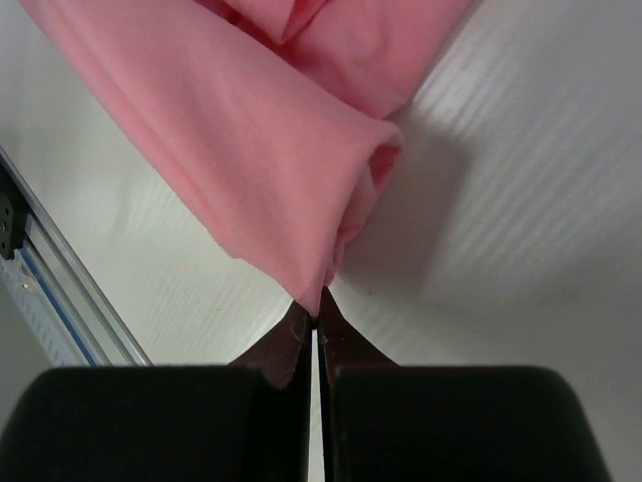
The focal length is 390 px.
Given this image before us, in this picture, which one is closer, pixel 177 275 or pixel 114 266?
pixel 177 275

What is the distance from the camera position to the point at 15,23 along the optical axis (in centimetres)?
27.3

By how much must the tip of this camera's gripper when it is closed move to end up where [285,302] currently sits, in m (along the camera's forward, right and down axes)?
(0.030, -0.014, 0.007)

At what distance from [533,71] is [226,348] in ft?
0.601

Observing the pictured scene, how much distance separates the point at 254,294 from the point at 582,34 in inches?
6.12

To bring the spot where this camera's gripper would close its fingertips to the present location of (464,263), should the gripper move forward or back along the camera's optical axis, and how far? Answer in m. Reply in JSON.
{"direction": "back", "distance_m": 0.019}

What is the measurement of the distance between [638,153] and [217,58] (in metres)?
0.129

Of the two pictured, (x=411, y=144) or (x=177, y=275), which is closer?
(x=411, y=144)

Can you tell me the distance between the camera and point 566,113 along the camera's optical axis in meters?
0.106

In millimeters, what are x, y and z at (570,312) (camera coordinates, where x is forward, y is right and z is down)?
(115, 75, 21)

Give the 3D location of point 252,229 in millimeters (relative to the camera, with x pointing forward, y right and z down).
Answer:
(132, -22, -4)

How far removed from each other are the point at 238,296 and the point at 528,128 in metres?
0.145

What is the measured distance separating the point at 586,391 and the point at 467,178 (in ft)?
0.241

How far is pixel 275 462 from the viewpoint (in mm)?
51

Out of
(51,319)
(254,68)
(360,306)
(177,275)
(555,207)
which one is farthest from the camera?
(51,319)

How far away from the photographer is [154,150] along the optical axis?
15.0 cm

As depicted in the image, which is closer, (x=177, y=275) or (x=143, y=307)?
(x=177, y=275)

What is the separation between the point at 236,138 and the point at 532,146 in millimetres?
93

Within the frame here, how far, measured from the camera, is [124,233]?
24.5 cm

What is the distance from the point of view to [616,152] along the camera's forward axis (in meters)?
0.102

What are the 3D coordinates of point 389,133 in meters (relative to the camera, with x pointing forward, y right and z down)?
(0.122, 0.022, -0.034)

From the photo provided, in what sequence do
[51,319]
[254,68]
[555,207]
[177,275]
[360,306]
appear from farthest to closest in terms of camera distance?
1. [51,319]
2. [177,275]
3. [360,306]
4. [254,68]
5. [555,207]

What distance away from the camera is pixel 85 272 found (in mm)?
287

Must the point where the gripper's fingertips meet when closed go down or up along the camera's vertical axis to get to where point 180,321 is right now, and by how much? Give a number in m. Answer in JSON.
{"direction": "down", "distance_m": 0.026}

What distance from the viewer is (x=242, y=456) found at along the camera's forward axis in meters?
0.031

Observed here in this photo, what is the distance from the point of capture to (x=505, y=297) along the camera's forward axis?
12.5 cm

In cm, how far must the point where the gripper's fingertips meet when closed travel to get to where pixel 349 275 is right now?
1.7
